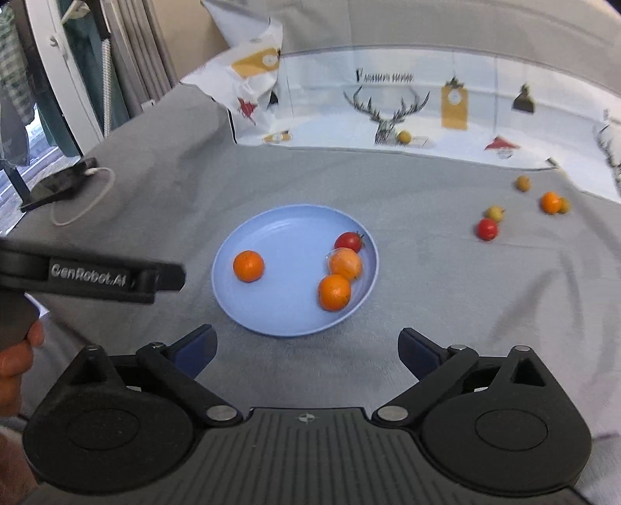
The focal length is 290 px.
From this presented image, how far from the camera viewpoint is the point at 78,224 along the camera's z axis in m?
0.274

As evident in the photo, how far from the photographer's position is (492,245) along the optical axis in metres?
0.333

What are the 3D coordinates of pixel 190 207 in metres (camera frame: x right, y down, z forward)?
(-0.194, -0.087, 0.445)

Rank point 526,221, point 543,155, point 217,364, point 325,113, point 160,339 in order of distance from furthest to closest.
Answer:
point 325,113
point 543,155
point 526,221
point 160,339
point 217,364

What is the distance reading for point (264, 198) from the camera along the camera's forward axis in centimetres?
45.3

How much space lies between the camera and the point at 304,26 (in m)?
0.489

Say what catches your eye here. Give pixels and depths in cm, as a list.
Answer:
- blue plate (287, 232): 38.9 cm
- red tomato (349, 241): 33.9 cm

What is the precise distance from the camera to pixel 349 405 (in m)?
0.237

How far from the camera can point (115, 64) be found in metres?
0.558

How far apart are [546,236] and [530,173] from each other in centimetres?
16.0

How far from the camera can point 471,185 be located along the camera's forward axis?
0.414 meters

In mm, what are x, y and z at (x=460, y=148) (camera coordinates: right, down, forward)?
(299, -219, 485)

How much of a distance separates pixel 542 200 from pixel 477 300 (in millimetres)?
249

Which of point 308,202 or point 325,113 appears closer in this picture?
point 308,202

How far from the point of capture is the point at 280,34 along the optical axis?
488mm

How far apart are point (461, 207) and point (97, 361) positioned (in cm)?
44.5

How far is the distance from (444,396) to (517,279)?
1.046 feet

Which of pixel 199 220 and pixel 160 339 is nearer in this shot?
pixel 160 339
